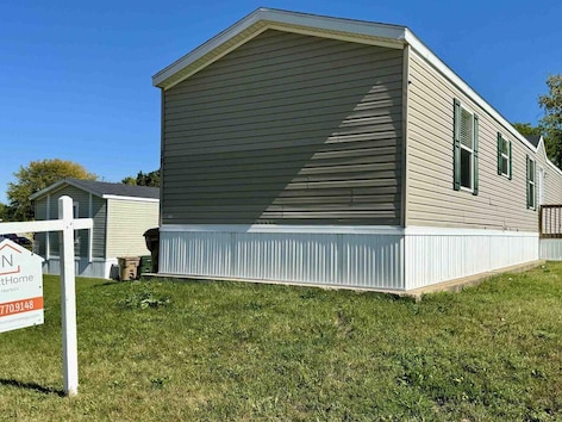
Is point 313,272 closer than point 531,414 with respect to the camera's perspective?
No

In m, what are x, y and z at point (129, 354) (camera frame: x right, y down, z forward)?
(-1.48, 1.40, 4.87)

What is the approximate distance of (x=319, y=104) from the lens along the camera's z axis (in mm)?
7833

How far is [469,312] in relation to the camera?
598 cm

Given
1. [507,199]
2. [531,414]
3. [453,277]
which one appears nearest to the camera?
[531,414]

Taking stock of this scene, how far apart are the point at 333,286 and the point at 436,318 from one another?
6.54ft

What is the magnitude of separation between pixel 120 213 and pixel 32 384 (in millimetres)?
14617

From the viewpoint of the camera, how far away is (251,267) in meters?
8.44

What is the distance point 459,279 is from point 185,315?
16.7 ft

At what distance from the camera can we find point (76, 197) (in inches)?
734

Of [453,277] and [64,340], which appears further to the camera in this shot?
[453,277]

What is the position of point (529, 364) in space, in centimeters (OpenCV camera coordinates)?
(216, 133, 417)

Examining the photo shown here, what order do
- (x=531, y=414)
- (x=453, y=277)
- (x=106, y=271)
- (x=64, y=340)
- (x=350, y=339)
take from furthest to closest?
1. (x=106, y=271)
2. (x=453, y=277)
3. (x=350, y=339)
4. (x=64, y=340)
5. (x=531, y=414)

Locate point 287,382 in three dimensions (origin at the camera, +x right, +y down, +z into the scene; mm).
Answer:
(55, 1372, 3945)

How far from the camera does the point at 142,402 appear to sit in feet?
12.1

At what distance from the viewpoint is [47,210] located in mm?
19543

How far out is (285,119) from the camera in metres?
8.20

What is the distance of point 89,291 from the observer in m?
8.88

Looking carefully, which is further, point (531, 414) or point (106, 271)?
point (106, 271)

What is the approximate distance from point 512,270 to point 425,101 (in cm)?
618

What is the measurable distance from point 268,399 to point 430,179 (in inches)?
204

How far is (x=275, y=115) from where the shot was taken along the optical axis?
8.31 m

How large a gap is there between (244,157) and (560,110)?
17.6m
